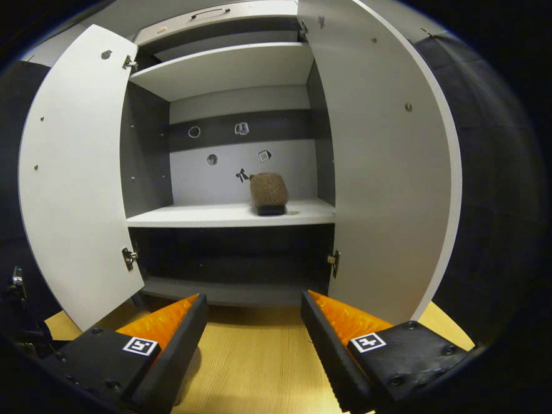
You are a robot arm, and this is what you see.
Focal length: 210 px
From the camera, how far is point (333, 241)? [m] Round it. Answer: Point (333, 241) sits about 0.38 m away.
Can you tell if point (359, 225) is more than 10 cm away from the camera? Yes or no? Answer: Yes
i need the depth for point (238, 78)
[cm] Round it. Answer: The camera is 50 cm from point (238, 78).
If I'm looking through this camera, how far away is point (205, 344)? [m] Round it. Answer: Looks like 0.34 m.
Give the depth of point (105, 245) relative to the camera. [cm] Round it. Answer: About 29 cm from the camera.
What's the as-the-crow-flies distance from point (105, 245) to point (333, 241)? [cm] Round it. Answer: Estimated: 47 cm.
